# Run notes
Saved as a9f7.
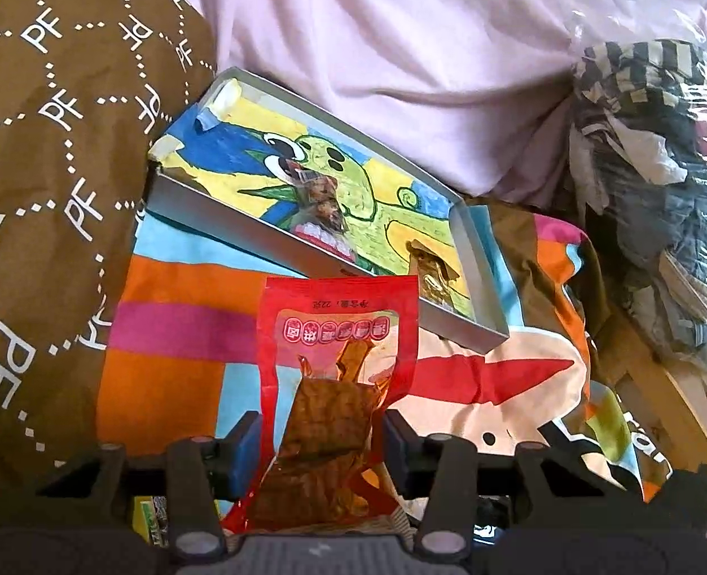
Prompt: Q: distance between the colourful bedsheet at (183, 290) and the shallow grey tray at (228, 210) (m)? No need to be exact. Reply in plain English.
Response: Roughly 0.06 m.

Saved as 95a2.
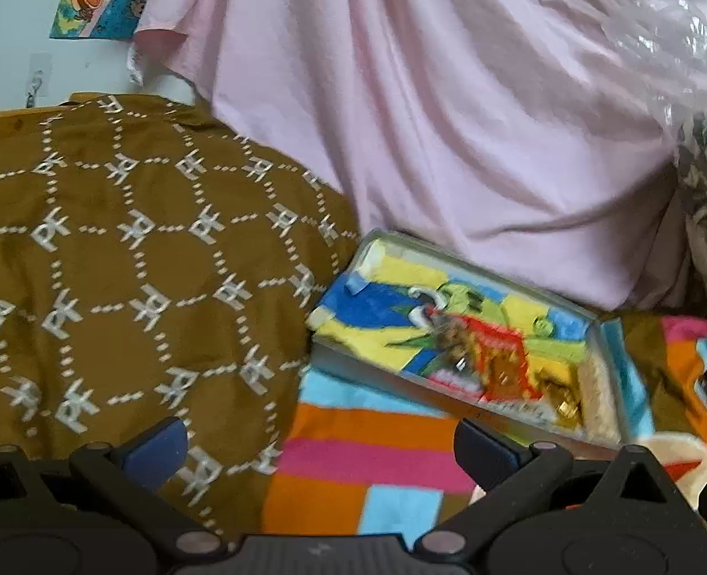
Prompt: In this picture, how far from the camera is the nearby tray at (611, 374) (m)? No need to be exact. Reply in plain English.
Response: It's 0.45 m away.

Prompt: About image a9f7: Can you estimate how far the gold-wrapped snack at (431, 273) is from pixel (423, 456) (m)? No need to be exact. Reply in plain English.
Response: It's about 0.34 m.

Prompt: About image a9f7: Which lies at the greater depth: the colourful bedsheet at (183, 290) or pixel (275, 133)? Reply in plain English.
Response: Pixel (275, 133) is further.

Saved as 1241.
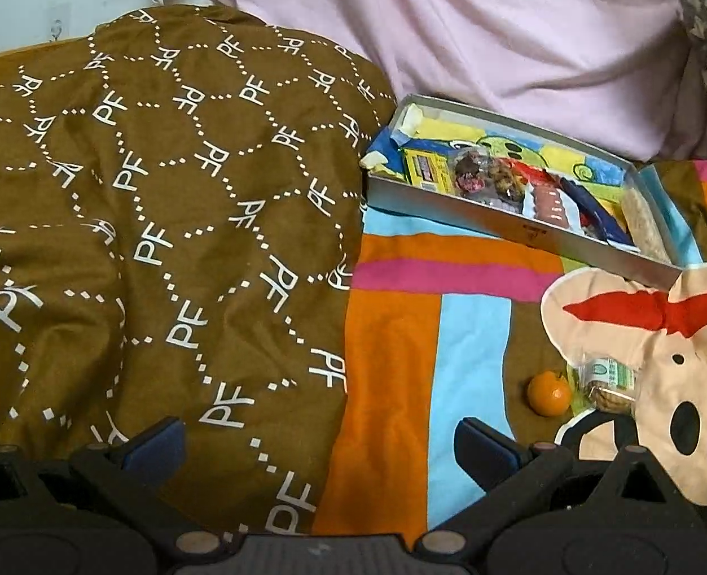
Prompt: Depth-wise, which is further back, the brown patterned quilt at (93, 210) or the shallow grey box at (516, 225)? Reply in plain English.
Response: The shallow grey box is farther.

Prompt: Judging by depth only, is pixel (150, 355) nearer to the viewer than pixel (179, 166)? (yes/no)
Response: yes

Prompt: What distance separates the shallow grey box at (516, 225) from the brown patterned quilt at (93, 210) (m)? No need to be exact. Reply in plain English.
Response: The distance is about 0.36 m.

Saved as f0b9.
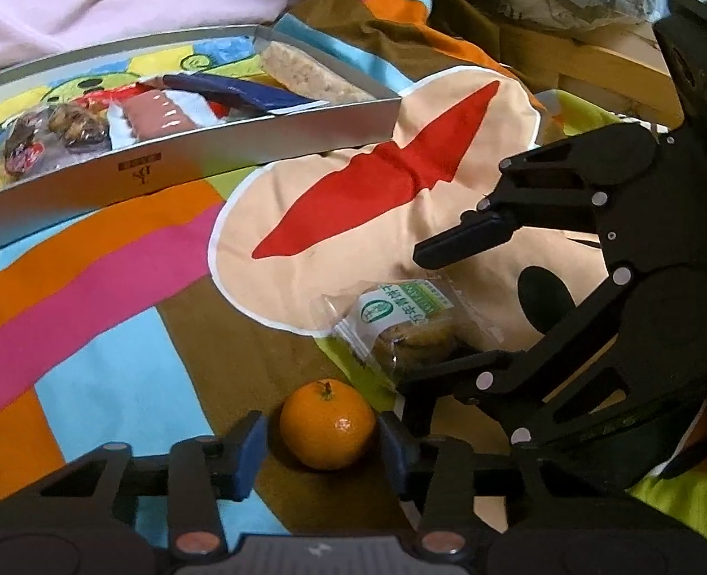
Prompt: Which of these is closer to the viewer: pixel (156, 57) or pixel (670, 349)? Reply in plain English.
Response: Should be pixel (670, 349).

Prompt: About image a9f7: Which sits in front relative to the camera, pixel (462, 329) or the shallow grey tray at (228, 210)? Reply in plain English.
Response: The shallow grey tray at (228, 210) is the nearer one.

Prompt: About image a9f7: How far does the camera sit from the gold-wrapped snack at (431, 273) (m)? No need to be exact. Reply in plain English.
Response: Roughly 0.43 m.

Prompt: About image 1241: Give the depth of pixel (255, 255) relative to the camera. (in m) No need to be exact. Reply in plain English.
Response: Looks like 0.28 m.

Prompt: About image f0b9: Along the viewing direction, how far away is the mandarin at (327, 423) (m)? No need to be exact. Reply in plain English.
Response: The mandarin at (327, 423) sits about 0.14 m away.

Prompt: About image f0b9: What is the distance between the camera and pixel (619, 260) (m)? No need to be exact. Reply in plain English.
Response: Roughly 0.13 m from the viewpoint.

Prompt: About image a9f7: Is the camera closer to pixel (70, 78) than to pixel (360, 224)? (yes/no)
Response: yes

